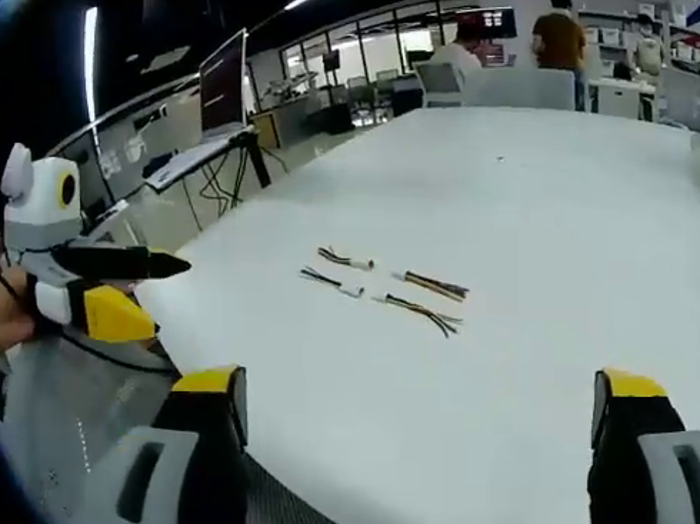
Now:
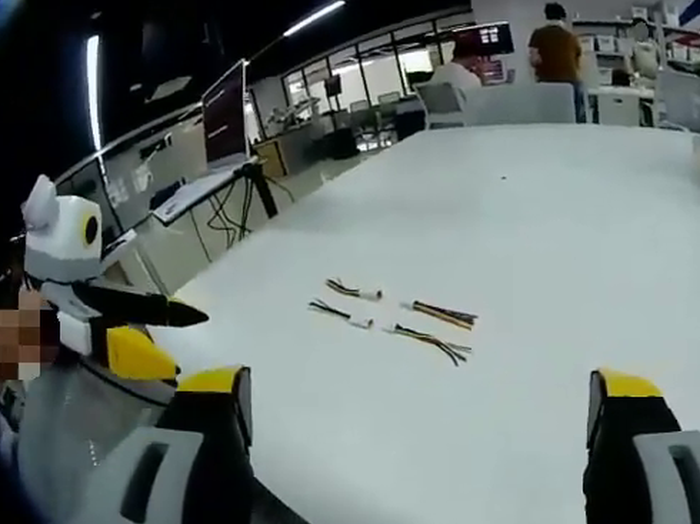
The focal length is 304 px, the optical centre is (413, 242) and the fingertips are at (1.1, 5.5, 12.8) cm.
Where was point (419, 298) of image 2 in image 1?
[411, 269]
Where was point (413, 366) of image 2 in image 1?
[404, 338]
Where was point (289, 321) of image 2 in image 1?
[278, 289]
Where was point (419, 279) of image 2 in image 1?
[413, 252]
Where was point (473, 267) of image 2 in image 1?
[467, 242]
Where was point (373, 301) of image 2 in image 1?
[364, 270]
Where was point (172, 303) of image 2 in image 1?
[153, 254]
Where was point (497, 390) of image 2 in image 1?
[489, 365]
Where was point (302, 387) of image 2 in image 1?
[290, 355]
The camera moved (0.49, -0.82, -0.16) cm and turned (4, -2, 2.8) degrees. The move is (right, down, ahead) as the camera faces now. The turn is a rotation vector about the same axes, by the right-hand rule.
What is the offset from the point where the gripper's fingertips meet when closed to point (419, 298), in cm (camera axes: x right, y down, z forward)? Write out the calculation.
Match in image 1: (411, 269)
Lens distortion: small
Without the rotation = (411, 269) rotated by (-4, 2, -2.8) degrees = (423, 290)
Parallax in y = 290 − 298 = -8 px, too small to triangulate
Estimated depth ≈ 32.4 cm
Right of the camera = (x − centre x) × depth ÷ focal length = (419 − 413) × 32.4 ÷ 304 = 0.6 cm
Down from the camera = (y − centre y) × depth ÷ focal length = (298 − 242) × 32.4 ÷ 304 = 6.0 cm
Offset = (right, down, depth) − fingertips = (0.6, 6.0, 32.4) − (1.1, 5.5, 12.8) = (-0.5, 0.5, 19.6) cm
Between the fingers? no
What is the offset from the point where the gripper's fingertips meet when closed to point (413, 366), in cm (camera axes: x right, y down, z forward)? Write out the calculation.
Match in image 1: (404, 338)
Lens distortion: small
Without the rotation = (404, 338) rotated by (-4, 2, -2.8) degrees = (420, 362)
Parallax in x = 420 − 413 = 7 px, too small to triangulate
Estimated depth ≈ 24.6 cm
Right of the camera ≈ 0.0 cm
Down from the camera ≈ 10.6 cm
Offset = (right, down, depth) − fingertips = (0.0, 10.6, 24.6) − (1.1, 5.5, 12.8) = (-1.1, 5.1, 11.8) cm
Between the fingers? no
